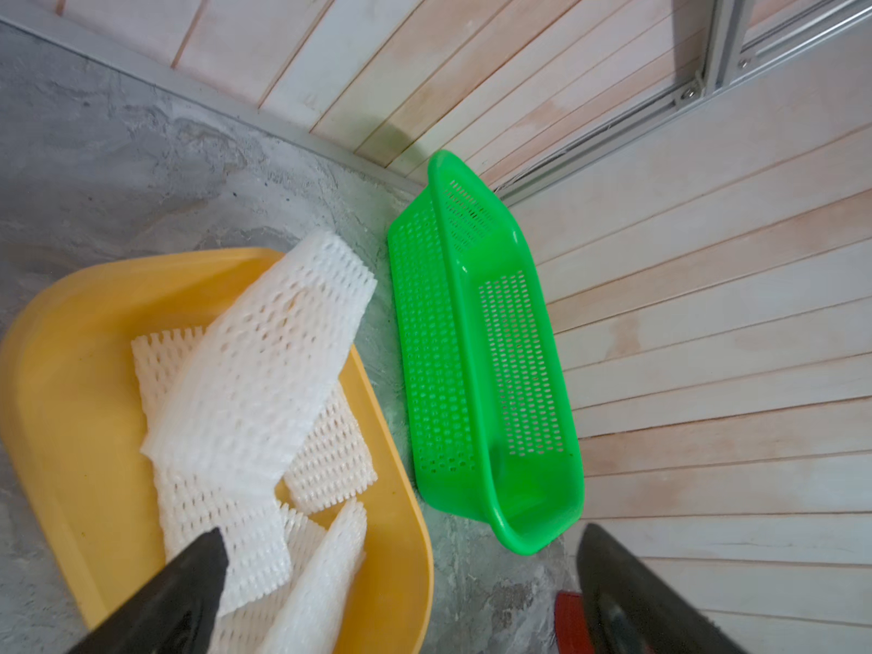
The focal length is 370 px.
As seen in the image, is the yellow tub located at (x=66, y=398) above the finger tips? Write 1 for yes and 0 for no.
1
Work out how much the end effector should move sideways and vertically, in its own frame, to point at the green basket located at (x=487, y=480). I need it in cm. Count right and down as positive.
+6.5, +12.4
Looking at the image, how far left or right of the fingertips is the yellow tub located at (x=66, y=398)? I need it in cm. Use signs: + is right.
-15.4
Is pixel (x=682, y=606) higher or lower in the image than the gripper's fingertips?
lower
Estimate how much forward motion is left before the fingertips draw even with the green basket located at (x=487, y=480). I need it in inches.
5.3
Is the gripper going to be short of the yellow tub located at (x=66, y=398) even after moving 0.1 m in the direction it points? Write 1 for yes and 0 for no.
0
